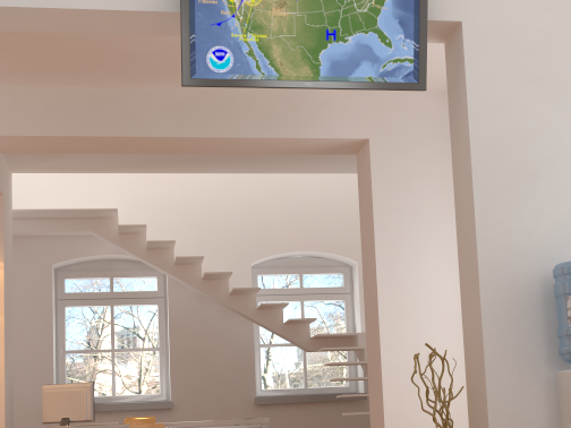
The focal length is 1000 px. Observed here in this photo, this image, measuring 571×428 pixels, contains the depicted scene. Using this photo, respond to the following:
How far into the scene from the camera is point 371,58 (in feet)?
18.9

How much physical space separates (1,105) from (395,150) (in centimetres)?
315

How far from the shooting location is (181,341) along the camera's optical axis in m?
11.7

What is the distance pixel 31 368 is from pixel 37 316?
1.96 ft

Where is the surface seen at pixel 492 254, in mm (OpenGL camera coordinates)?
(1189, -230, -5725)

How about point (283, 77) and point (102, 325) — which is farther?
point (102, 325)

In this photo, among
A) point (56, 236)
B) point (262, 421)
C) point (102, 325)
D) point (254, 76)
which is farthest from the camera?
point (102, 325)

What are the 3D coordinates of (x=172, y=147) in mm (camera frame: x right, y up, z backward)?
(-928, 542, -8440)

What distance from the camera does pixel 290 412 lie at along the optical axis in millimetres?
11713

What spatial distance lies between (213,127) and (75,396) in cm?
316

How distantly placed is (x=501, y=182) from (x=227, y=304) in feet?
19.1

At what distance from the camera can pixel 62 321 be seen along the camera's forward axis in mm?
11893

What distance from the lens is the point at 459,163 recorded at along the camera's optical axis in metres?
6.04

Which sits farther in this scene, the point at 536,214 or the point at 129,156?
the point at 129,156

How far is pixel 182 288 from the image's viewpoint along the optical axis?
11845 mm

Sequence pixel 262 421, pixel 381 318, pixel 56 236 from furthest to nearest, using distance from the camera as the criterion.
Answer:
1. pixel 56 236
2. pixel 262 421
3. pixel 381 318

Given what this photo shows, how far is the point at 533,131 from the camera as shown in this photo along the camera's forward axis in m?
5.92

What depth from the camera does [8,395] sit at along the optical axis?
32.0 feet

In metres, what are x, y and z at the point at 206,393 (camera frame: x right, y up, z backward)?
(-0.92, -2.09, -11.63)

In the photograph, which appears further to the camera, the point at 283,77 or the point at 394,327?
the point at 394,327

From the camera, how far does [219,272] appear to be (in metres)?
10.8

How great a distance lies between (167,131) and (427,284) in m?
2.44

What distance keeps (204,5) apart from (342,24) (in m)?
0.77
